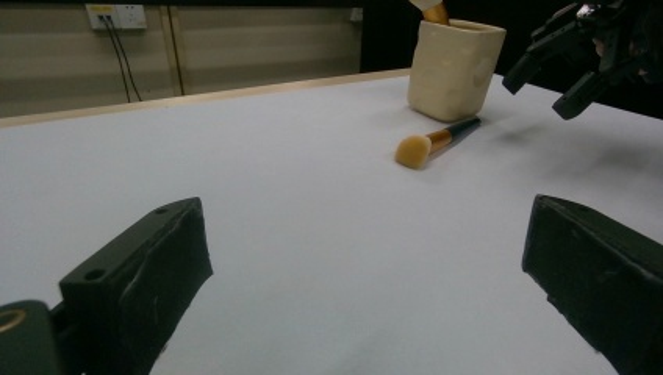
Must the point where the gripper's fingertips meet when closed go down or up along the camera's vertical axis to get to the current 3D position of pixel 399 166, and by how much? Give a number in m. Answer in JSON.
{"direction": "up", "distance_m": 0.028}

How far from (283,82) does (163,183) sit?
59.80 inches

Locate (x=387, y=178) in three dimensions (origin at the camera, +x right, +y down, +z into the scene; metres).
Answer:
(0.049, -0.008, 0.303)

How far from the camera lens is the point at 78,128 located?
1.127 feet

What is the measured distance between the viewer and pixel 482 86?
0.416 metres

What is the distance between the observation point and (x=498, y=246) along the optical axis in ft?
0.779

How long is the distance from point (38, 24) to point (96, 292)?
4.760 feet

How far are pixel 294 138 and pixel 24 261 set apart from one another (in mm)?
235

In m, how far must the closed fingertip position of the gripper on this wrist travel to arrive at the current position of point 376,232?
0.131

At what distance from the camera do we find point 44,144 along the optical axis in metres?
0.310

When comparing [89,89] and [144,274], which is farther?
[89,89]

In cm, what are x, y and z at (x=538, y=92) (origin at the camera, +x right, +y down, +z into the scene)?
(35.2, -16.2, 57.4)

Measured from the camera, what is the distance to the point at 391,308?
18.7 centimetres

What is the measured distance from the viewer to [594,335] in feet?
0.239

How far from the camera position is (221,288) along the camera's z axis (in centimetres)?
19.0

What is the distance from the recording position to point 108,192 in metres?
0.256

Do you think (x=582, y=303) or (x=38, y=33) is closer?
(x=582, y=303)

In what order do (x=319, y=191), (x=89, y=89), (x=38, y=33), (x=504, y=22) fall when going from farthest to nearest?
1. (x=89, y=89)
2. (x=38, y=33)
3. (x=504, y=22)
4. (x=319, y=191)

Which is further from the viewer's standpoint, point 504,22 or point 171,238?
point 504,22

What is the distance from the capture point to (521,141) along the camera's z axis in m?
0.397

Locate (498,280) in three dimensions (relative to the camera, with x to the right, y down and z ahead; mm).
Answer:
(103, 58, 210)

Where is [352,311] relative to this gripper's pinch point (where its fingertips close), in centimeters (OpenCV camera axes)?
(0.2, 6.0, 7.0)

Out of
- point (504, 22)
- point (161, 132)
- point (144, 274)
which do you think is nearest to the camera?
point (144, 274)

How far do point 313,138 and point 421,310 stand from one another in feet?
0.734

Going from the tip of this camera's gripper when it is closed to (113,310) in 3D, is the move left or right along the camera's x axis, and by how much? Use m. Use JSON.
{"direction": "left", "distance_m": 0.046}

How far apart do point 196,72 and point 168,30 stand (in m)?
0.192
